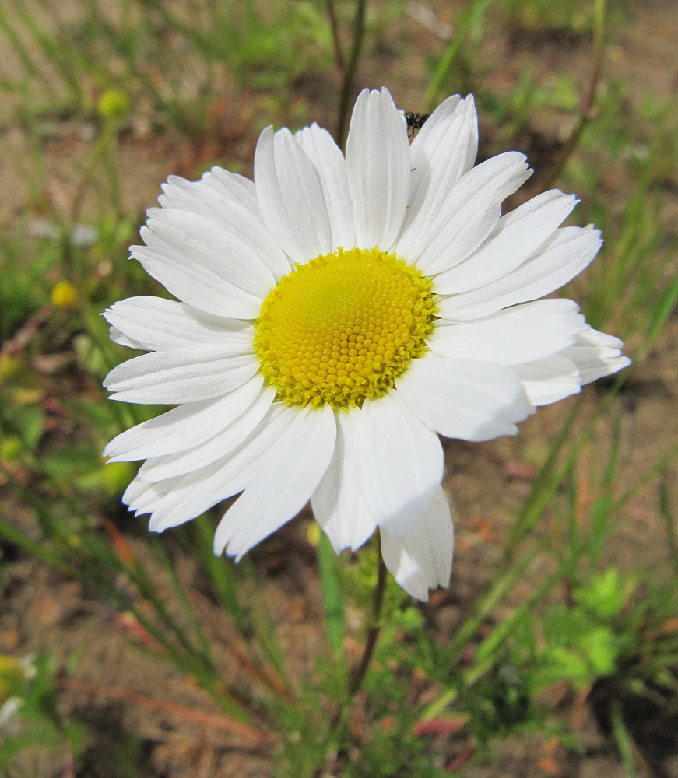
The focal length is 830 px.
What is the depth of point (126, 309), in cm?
5.5
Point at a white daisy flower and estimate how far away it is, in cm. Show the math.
Pixel: (346, 334)
Edges: (124, 497), (556, 190)
Apparent size = √((556 - 124)² + (497 - 190)²) = 530 px
Real size ≈ 3.4 cm
Distance from the camera = focal length × real size / apparent size = 830 × 3.4 / 530 = 5.3 cm
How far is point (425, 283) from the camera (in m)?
0.055
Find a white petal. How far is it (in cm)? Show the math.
Pixel: (528, 276)
Edges: (449, 318), (598, 239)
Apparent size = √((598 - 449)² + (318 - 239)²) = 169 px
Real size ≈ 1.0 cm
Distance from the camera = focal length × real size / apparent size = 830 × 1.0 / 169 = 4.9 cm
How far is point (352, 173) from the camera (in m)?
0.057
